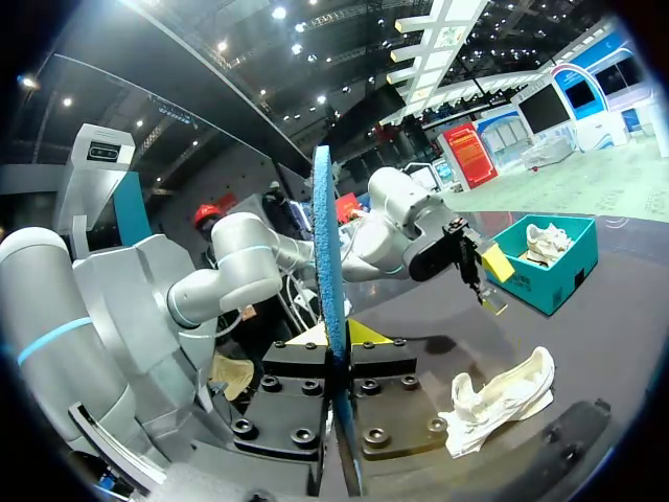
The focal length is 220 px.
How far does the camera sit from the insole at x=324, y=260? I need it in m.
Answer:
about 0.087 meters
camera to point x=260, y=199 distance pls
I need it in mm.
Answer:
about 5497 millimeters
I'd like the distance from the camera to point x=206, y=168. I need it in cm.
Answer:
about 667.3 centimeters
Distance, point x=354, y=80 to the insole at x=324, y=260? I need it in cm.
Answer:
about 793.1 centimeters
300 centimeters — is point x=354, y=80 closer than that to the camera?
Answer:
no
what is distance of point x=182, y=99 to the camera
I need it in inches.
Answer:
about 146.1 inches
